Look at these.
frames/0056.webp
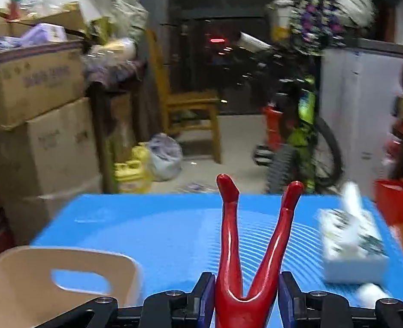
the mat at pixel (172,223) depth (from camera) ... 60.5 cm
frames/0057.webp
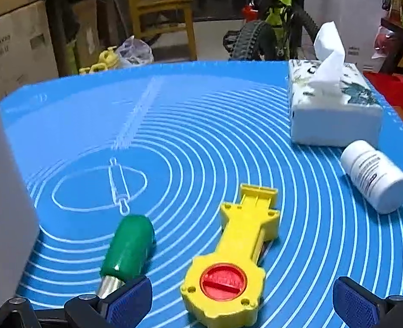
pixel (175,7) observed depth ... 175.9 cm
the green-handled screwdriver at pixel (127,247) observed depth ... 20.1 cm
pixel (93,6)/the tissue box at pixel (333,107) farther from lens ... pixel (93,6)
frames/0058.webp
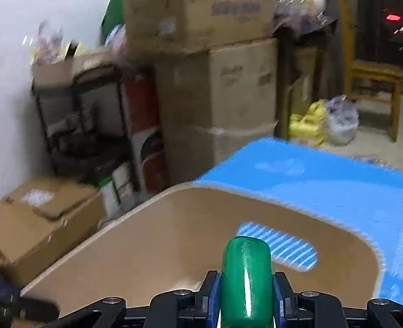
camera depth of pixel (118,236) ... 26.3 cm
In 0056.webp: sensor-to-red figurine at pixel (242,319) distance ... 10.7 cm
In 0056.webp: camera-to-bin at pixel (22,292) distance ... 34.6 cm
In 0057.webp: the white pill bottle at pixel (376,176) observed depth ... 21.9 cm
